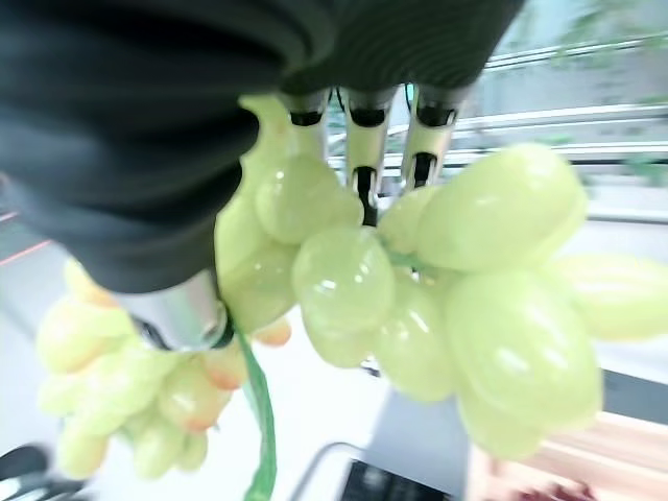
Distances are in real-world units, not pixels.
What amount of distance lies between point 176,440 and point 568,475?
1.582ft

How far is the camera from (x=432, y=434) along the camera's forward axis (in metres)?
0.515

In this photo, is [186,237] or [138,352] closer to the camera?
[186,237]

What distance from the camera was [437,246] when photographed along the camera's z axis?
97 millimetres

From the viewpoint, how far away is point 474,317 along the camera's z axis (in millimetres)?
88

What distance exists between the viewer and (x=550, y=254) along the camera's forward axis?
0.290 feet

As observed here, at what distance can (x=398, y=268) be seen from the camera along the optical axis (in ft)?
0.346

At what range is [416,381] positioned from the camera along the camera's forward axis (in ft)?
0.330

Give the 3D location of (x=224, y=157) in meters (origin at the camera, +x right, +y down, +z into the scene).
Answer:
(-0.016, -0.018, 0.055)

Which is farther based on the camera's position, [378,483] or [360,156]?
[378,483]

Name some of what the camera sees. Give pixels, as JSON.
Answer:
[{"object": "green grapes", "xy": [416, 282]}]

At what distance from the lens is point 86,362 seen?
0.428 ft

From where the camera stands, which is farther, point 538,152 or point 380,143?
point 380,143

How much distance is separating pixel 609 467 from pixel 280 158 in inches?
20.01

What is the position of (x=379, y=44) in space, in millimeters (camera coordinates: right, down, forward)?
(13, -47, 71)

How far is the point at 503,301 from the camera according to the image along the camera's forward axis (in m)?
0.085

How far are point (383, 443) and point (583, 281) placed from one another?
512 millimetres

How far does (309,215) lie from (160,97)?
0.235 ft
